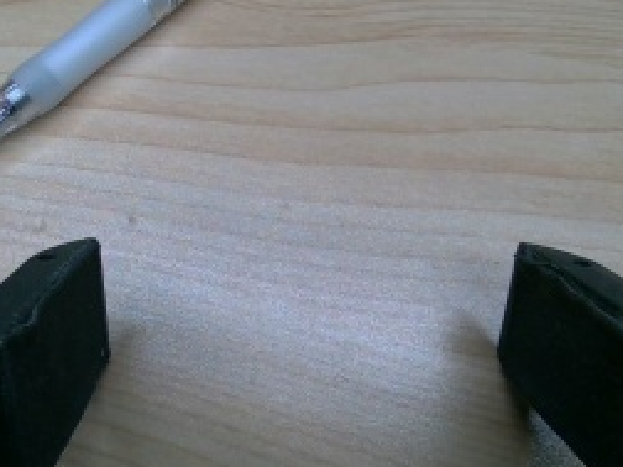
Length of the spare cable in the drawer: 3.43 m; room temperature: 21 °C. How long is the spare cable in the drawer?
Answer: The spare cable in the drawer is 3.43 m long.
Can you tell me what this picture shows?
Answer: It shows a close-up of a light wood-grain surface with two dark gripper fingers at the lower left and right edges and part of a pen at the upper left.
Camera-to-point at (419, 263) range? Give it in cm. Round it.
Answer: 11cm
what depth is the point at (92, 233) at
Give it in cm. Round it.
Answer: 11cm
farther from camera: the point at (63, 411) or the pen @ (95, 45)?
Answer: the pen @ (95, 45)
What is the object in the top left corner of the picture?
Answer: It looks like a pen with a pale, whitish grip and a shiny silver tip.
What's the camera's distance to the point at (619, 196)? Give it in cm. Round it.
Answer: 13cm
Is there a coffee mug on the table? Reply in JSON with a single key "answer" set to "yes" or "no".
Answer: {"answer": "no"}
